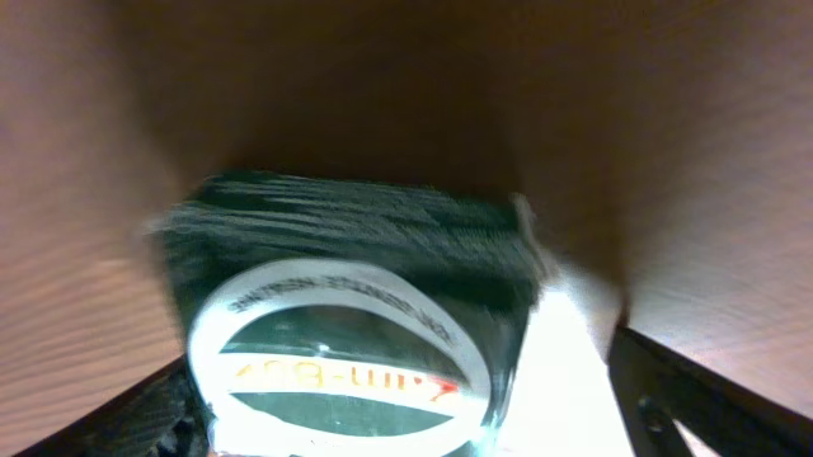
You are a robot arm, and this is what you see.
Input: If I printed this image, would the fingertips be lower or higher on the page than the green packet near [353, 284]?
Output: lower
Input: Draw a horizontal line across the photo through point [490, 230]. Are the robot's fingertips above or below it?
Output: below
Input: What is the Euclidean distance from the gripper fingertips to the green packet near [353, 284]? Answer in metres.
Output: 0.036 metres
